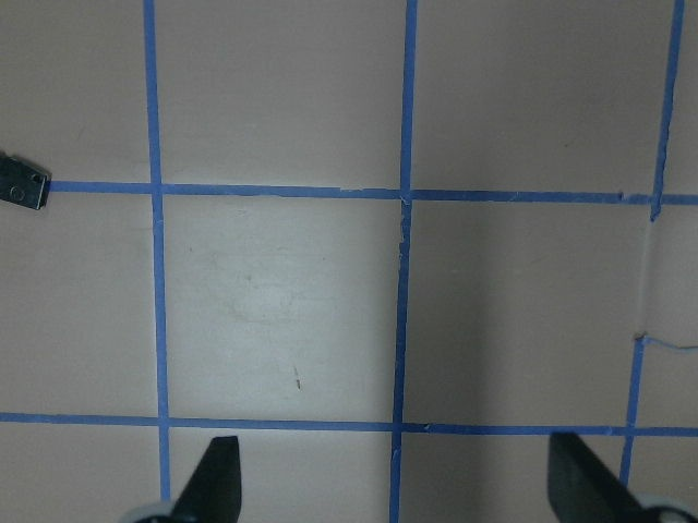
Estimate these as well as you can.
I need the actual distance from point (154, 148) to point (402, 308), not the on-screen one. roughly 285 mm
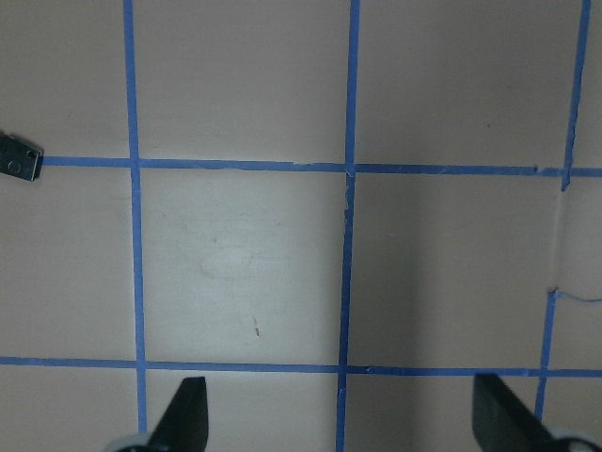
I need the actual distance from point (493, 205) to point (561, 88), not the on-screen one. roughly 144 mm
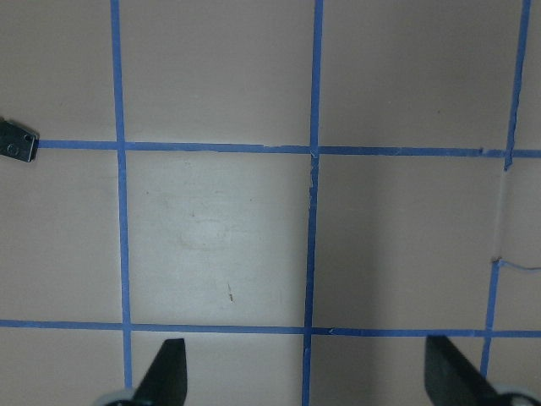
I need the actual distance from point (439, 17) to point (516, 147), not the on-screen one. roughly 186 mm
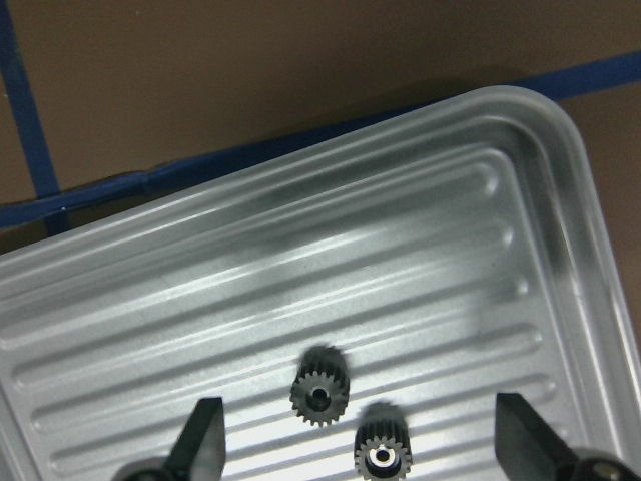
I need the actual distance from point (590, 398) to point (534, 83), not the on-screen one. roughly 117 mm
